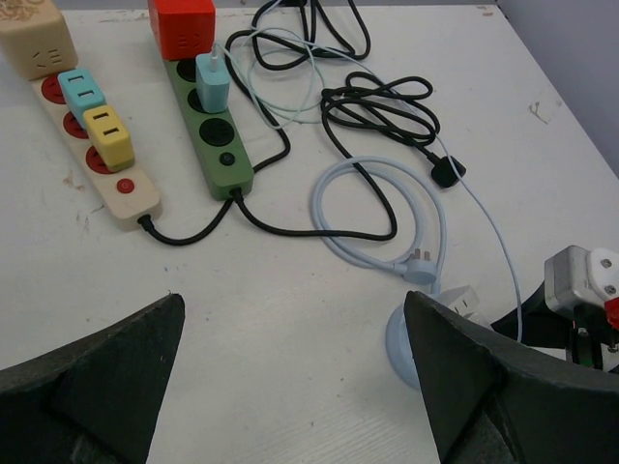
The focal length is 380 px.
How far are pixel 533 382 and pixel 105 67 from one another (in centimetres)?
50.9

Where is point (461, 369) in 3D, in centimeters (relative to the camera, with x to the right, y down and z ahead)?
(3.7, 3.4, 9.5)

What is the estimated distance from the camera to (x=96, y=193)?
37.1 cm

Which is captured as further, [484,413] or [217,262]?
[217,262]

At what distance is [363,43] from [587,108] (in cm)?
46.2

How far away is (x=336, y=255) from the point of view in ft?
1.396

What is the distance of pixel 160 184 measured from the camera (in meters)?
0.395

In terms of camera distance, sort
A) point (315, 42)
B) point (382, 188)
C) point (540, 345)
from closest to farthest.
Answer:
point (540, 345), point (382, 188), point (315, 42)

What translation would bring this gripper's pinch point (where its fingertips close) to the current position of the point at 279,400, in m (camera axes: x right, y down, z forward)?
(-0.026, 0.130, 0.202)

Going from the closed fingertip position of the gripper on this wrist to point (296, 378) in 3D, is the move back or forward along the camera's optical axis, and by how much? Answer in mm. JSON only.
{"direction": "forward", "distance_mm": 213}

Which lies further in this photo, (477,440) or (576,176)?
(576,176)

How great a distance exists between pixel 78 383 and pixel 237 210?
13.28 inches

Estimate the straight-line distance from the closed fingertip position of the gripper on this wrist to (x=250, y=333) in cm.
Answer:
23.5

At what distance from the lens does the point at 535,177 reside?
1.909 ft

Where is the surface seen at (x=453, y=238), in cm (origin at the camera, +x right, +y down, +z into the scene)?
(17.8, 0.4, 48.7)

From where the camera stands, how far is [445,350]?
0.106 meters

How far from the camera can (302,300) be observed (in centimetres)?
39.4

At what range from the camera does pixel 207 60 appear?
0.380 m

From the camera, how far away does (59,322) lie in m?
0.321

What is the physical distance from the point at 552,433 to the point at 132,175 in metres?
0.379

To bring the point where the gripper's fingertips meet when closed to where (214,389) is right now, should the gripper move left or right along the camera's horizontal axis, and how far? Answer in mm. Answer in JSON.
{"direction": "left", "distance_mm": 83}

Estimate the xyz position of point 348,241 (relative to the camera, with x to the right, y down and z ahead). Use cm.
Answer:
(3.8, 0.7, 43.7)

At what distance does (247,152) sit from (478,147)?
35.2 centimetres

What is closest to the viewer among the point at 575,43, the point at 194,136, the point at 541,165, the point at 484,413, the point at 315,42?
the point at 484,413

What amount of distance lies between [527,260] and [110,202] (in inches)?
20.08

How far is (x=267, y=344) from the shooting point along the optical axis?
0.366m
